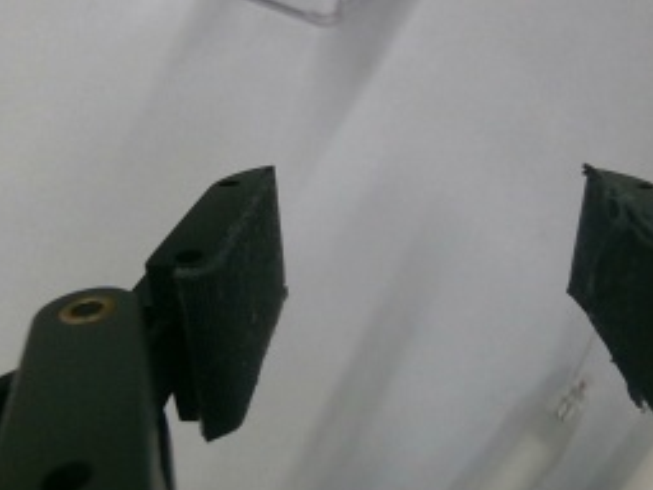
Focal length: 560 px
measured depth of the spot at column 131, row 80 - 8 inches
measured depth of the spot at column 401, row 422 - 6 inches
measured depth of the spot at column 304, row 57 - 8 inches
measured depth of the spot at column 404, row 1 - 8 inches
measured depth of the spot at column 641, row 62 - 7 inches
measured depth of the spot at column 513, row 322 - 6 inches
